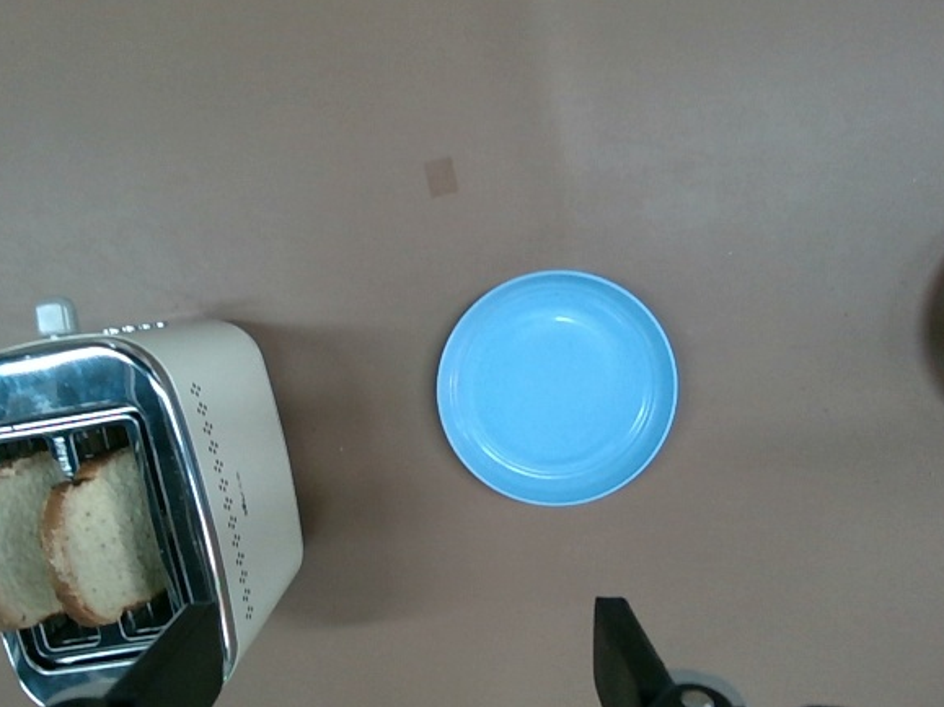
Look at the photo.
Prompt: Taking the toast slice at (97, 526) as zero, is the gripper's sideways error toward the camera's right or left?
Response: right

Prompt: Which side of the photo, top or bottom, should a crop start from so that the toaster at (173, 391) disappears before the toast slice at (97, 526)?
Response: top

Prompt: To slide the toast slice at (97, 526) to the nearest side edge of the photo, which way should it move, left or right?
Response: left

